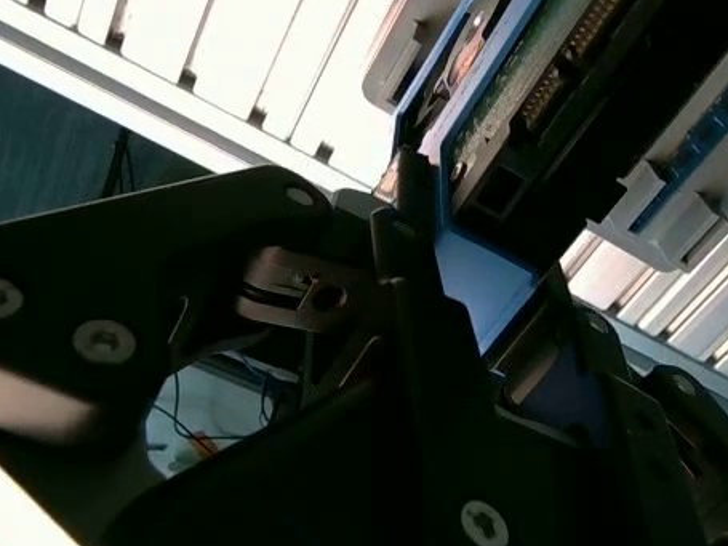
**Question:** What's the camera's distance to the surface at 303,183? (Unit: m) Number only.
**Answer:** 0.114

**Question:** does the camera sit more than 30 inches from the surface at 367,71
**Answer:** no

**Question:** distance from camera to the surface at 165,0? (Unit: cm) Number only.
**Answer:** 31.9

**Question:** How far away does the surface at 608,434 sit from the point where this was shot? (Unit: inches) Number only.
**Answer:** 3.4

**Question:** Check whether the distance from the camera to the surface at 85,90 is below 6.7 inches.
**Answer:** no

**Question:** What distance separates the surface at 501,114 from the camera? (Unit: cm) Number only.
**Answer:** 12.8

